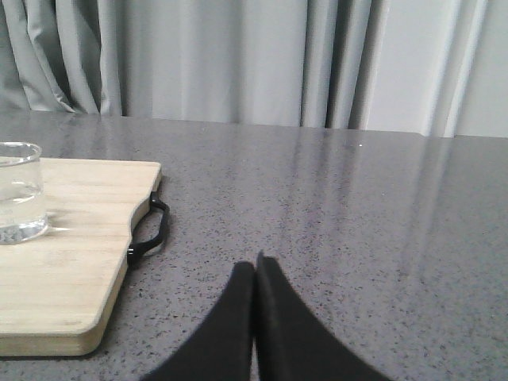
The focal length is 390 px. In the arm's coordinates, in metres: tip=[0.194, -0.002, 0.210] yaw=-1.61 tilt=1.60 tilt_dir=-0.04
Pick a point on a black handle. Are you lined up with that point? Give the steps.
Black handle: at (150, 229)
Spot straight below the gripper: below the image
Offset right in the image ≈ -0.088 m
Offset up in the image ≈ 0.215 m
Image right, in the arm's axes = (cos(yaw), sin(yaw)) = (cos(-1.61), sin(-1.61)) = (-0.039, -0.999)
Image up, in the arm's axes = (-sin(yaw), cos(yaw)) = (0.999, -0.039)
Move = offset right × image right + offset up × image up = -0.088 × (-0.039, -0.999) + 0.215 × (0.999, -0.039) = (0.218, 0.080) m
New position = tip + move = (0.194, -0.002) + (0.218, 0.080) = (0.412, 0.078) m
Distance to move = √(0.218² + 0.080²) = 0.232 m
Lined up (within 0.02 m)? 0.232 ≥ 0.02, so no
